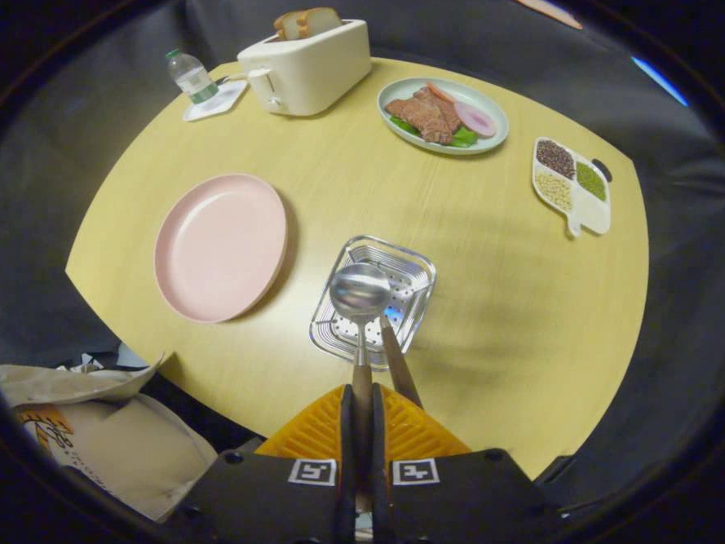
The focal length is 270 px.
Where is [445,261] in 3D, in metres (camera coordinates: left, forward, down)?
(-0.098, 0.306, -0.015)

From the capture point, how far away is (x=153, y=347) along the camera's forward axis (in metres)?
0.303

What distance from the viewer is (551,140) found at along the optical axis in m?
0.314

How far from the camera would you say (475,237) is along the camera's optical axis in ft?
1.016

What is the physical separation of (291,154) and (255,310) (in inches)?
10.10

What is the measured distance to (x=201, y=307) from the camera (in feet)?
0.979

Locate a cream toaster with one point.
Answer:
(306, 65)

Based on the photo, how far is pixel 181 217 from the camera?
0.313 metres

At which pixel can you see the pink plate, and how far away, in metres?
(220, 246), 0.319 metres

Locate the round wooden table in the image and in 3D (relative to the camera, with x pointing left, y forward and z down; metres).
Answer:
(540,330), at (-0.228, 0.281, 0.084)

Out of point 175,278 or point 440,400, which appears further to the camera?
point 175,278

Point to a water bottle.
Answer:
(191, 77)

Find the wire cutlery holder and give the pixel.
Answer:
(421, 267)

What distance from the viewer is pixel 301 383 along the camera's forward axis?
0.945 ft

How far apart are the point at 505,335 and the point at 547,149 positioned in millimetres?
344

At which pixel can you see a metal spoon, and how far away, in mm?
(360, 291), 191 mm

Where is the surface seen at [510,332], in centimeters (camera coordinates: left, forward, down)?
(-18.2, 28.3, 8.3)

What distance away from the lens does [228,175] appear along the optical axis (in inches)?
12.05

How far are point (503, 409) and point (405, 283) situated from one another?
0.229 m

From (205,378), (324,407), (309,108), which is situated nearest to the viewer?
(324,407)

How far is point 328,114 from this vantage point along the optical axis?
1.191 ft

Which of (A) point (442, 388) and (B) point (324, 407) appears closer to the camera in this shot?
(B) point (324, 407)

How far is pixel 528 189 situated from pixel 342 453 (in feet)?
1.344
